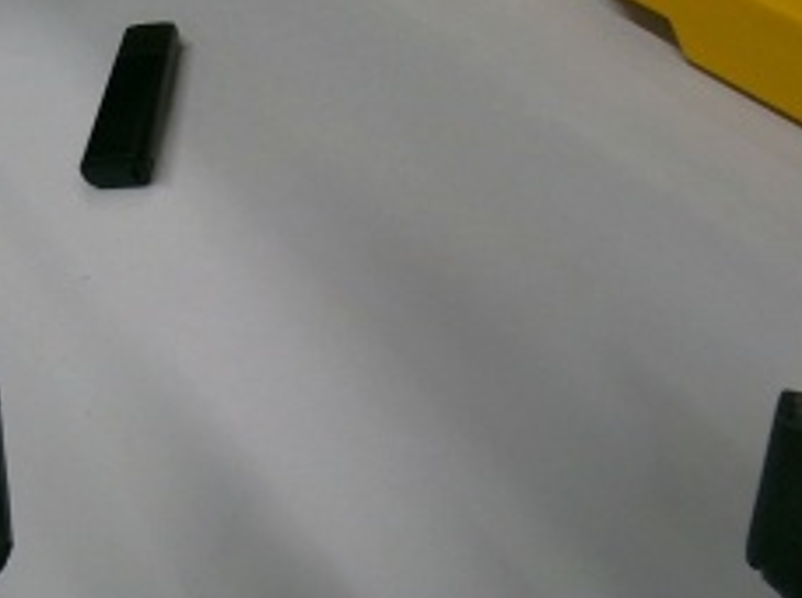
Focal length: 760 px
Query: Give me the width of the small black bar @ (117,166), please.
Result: 1.8 centimetres
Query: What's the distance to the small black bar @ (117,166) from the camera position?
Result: 19.6 centimetres
